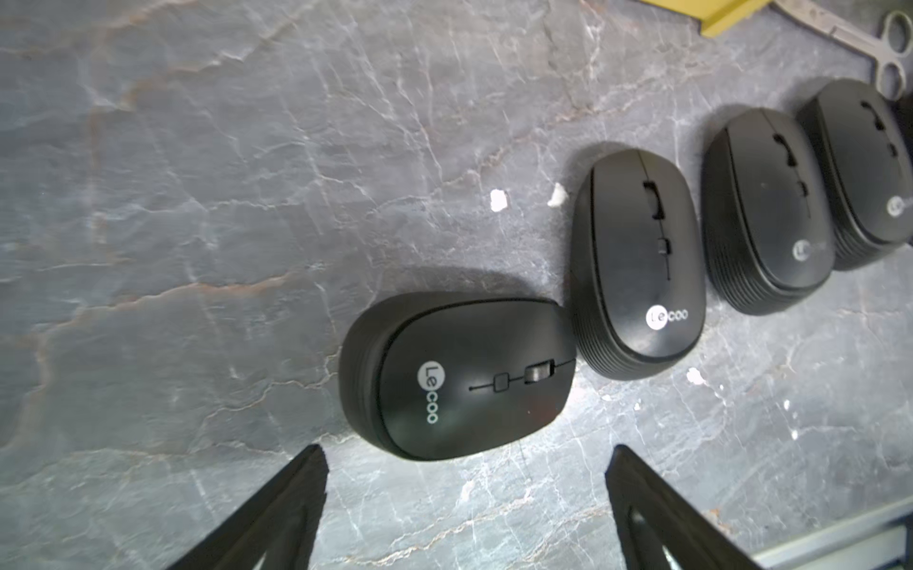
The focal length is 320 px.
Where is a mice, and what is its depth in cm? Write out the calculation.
Pixel: (637, 266)
Endpoints: (636, 149), (636, 379)
Apparent size = 379 - 149 = 230 px
True size ~ 9.4 cm
Depth = focal length * true size / apparent size = 320 * 9.4 / 230 = 13.1 cm
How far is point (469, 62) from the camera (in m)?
0.134
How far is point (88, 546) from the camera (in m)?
0.112
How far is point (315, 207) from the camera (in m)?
0.123
